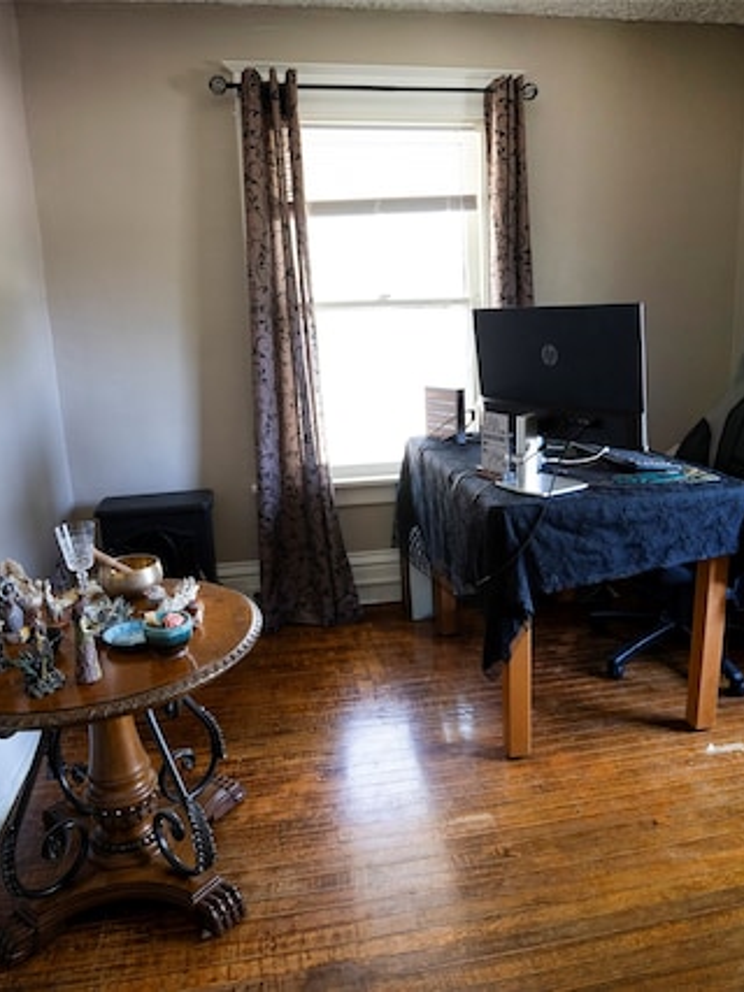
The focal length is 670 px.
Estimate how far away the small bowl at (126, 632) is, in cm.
145.0
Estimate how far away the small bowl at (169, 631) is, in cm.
140.9
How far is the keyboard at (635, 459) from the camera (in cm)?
222.5
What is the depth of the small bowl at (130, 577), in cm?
166.6
